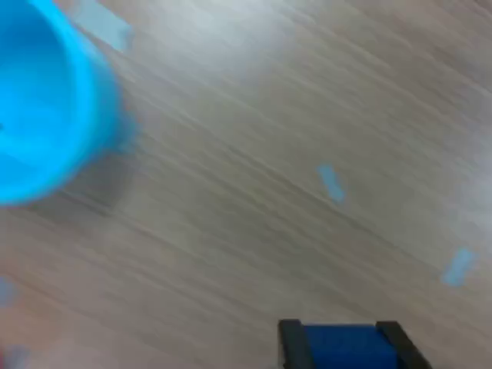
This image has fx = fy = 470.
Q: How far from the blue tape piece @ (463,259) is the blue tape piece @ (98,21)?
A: 26.0 centimetres
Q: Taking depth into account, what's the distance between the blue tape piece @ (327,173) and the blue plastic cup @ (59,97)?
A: 16.3 centimetres
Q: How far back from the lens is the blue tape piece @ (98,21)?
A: 27.3 centimetres
